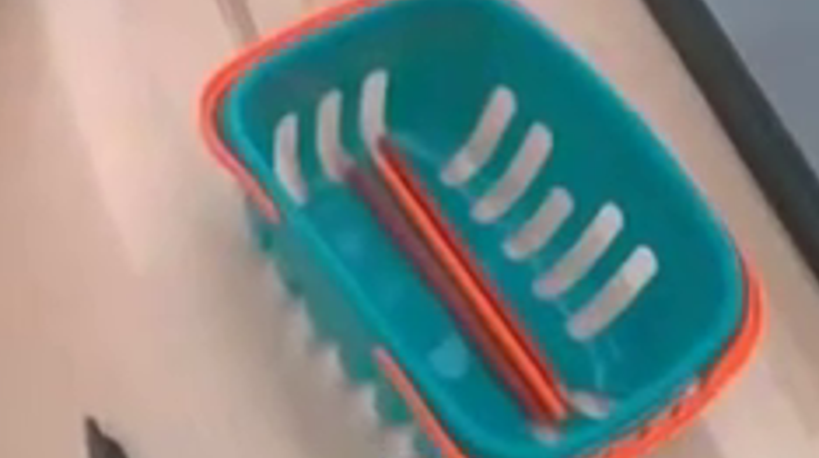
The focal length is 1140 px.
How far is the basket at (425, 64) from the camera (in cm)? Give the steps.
True span ≈ 23.8 cm
Edge pixels: (330, 8), (642, 452)
Apparent span = √((642 − 330)² + (452 − 8)²) = 543 px
Distance = focal length × true span / apparent span = 1140 × 23.8 / 543 = 50.0 cm
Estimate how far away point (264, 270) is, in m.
0.56
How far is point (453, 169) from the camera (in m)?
0.58
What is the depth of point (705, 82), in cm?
64.0
